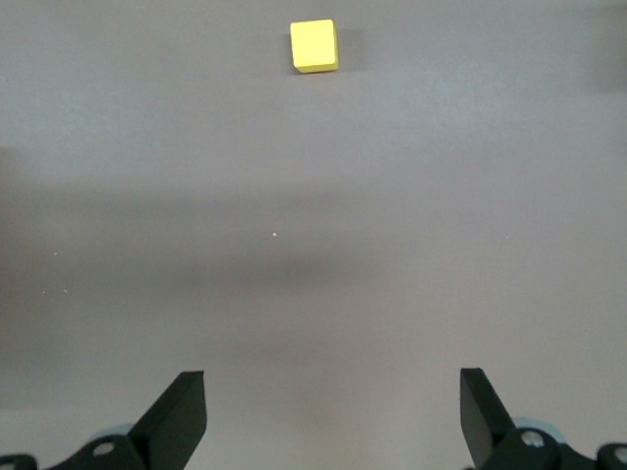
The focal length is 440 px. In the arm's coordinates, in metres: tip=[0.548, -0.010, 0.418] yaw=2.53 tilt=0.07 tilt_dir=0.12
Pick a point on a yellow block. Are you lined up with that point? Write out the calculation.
Yellow block: pixel (315, 52)
Where the gripper would land: (367, 211)
Error right in the image: about -0.056 m
Error up in the image: about 0.195 m
Image right, in the arm's axes = (cos(yaw), sin(yaw)) = (cos(2.53), sin(2.53)) = (-0.819, 0.574)
Image up, in the arm's axes = (-sin(yaw), cos(yaw)) = (-0.574, -0.819)
Move = error right * image right + error up * image up = -0.056 * (-0.819, 0.574) + 0.195 * (-0.574, -0.819) = (-0.066, -0.192) m
Goal = tip + move = (0.548, -0.010) + (-0.066, -0.192) = (0.482, -0.202) m
Length of the move = sqrt((-0.066)^2 + (-0.192)^2) = 0.203 m
Lined up (within 0.02 m)? 0.203 >= 0.02, so no
